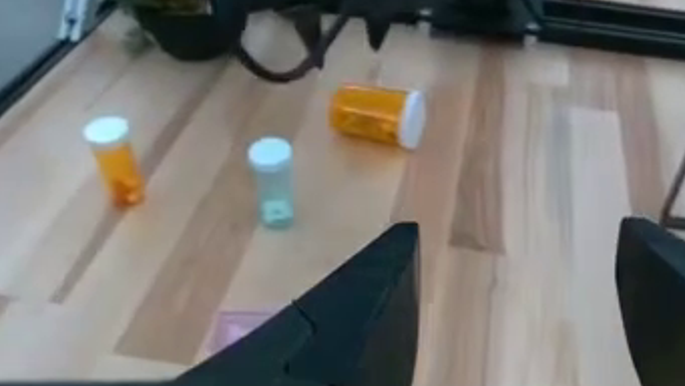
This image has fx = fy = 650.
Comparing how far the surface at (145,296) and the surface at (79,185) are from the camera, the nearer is the surface at (145,296).
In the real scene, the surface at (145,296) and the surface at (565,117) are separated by 0.36 m, point to point.
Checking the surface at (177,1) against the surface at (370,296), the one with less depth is the surface at (370,296).
